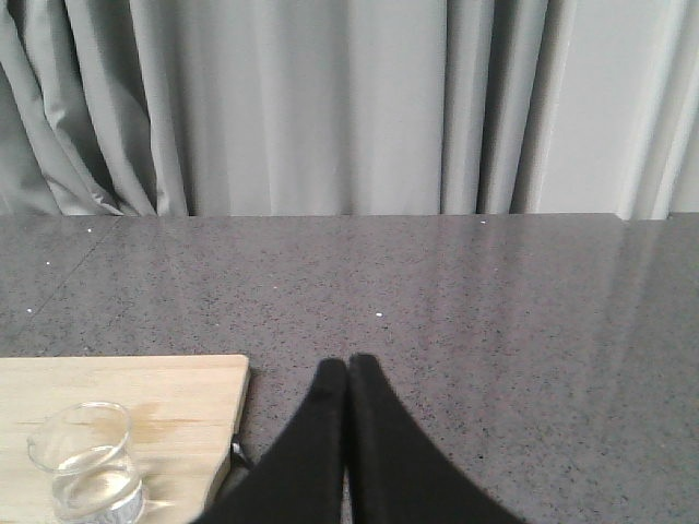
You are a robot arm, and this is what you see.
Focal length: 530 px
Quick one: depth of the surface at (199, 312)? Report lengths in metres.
0.521 m
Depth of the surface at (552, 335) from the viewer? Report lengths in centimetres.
49.1 cm
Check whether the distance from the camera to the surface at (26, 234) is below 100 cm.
yes
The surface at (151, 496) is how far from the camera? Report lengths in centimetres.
31.7 cm
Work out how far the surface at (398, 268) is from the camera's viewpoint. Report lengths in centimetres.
60.4 cm
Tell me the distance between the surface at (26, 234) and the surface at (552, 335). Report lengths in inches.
24.5 in
